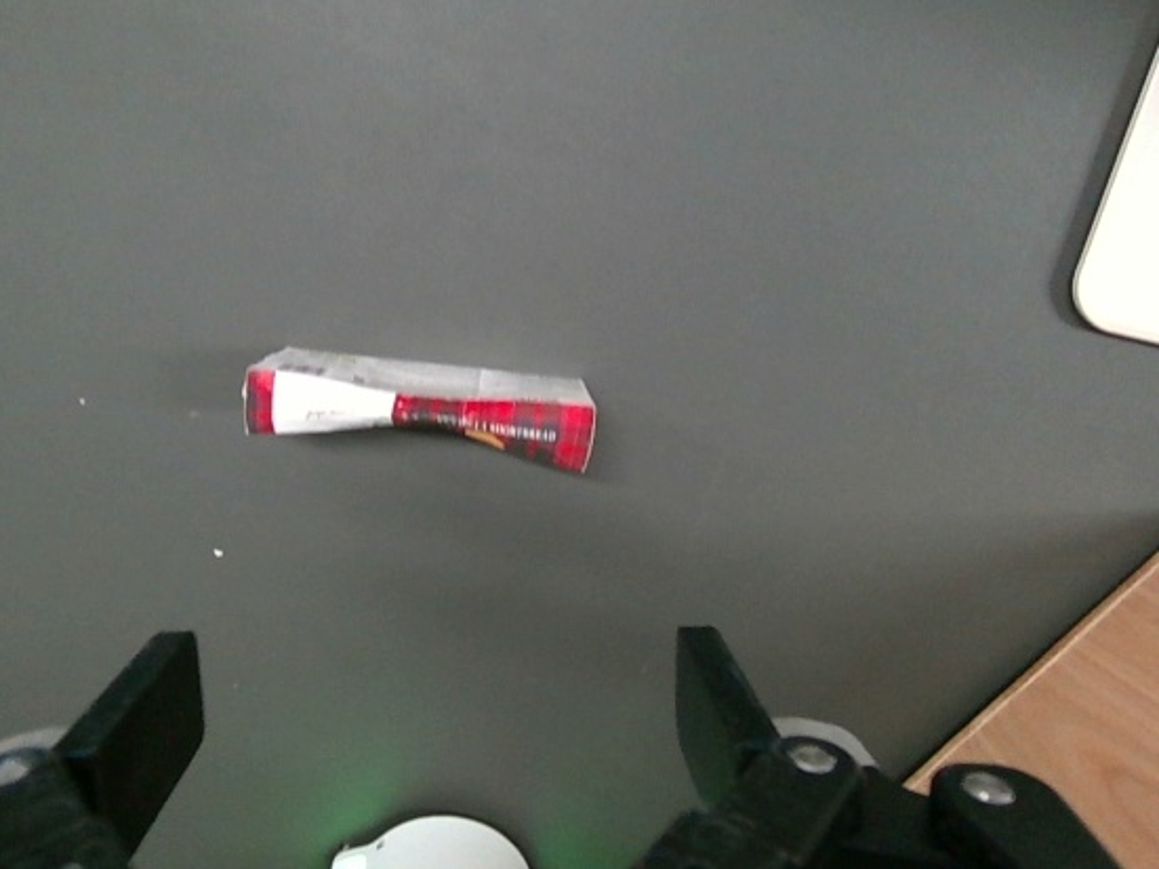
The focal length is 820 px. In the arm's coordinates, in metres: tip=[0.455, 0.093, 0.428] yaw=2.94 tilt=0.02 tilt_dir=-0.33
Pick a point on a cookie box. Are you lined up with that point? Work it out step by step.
Cookie box: at (423, 413)
Going straight down, the gripper lands at: (485, 350)
Gap right in the image ≈ -0.033 m
Gap up in the image ≈ -0.022 m
Image right, in the arm's axes = (cos(yaw), sin(yaw)) = (cos(2.94), sin(2.94)) = (-0.980, 0.200)
Image up, in the arm's axes = (-sin(yaw), cos(yaw)) = (-0.200, -0.980)
Move = gap right × image right + gap up × image up = -0.033 × (-0.980, 0.200) + (-0.022) × (-0.200, -0.980) = (0.037, 0.015) m
Goal = tip + move = (0.455, 0.093) + (0.037, 0.015) = (0.492, 0.108) m
Distance to move = √(0.037² + 0.015²) = 0.040 m
Lined up (within 0.02 m)? 0.040 ≥ 0.02, so no
